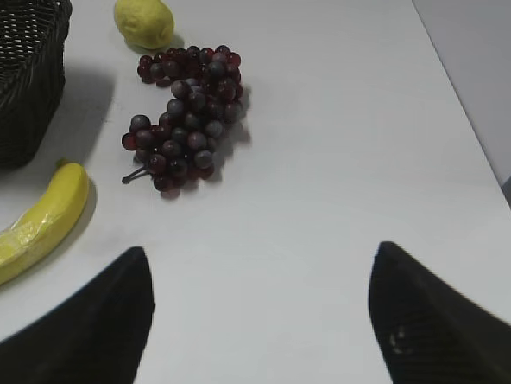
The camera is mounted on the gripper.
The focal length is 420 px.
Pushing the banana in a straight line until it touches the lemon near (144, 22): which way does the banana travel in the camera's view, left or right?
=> Right.
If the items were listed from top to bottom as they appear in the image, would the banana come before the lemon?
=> No.
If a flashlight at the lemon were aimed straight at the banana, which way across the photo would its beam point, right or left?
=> Left.
